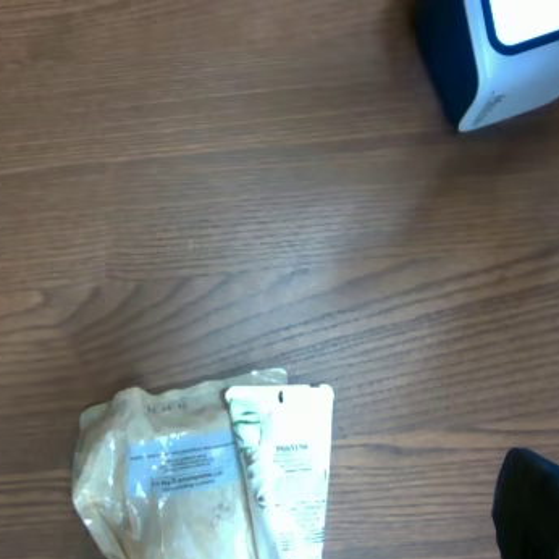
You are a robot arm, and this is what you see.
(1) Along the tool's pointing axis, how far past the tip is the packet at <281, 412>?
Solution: About 0.198 metres.
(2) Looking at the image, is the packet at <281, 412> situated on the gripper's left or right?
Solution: Looks like right.
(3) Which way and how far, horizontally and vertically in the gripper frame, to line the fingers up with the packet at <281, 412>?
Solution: It's 0.046 metres right and 0.145 metres down.
